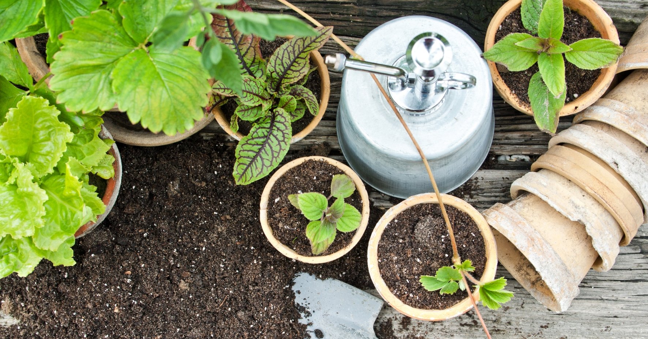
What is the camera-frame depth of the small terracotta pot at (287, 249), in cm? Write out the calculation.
Edge pixels: (259, 210), (369, 210)
Physical size across the view ≈ 8.8 cm
Size in pixels = 369 - 259 = 110 px
Focal length ≈ 950 px
Distance from the camera = focal length * physical size / size in pixels = 950 * 8.8 / 110 = 76.0 cm
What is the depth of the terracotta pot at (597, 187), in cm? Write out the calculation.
Edge pixels: (548, 150), (639, 226)
Physical size across the view ≈ 9.1 cm
Size in pixels = sqrt((639 - 548)^2 + (226 - 150)^2) = 119 px
Distance from the camera = focal length * physical size / size in pixels = 950 * 9.1 / 119 = 72.6 cm
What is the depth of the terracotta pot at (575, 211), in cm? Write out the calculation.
Edge pixels: (516, 179), (614, 263)
Physical size across the view ≈ 9.9 cm
Size in pixels = sqrt((614 - 516)^2 + (263 - 179)^2) = 129 px
Distance from the camera = focal length * physical size / size in pixels = 950 * 9.9 / 129 = 72.9 cm
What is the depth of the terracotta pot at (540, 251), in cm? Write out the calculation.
Edge pixels: (485, 210), (577, 295)
Physical size across the view ≈ 9.7 cm
Size in pixels = sqrt((577 - 485)^2 + (295 - 210)^2) = 125 px
Distance from the camera = focal length * physical size / size in pixels = 950 * 9.7 / 125 = 73.7 cm
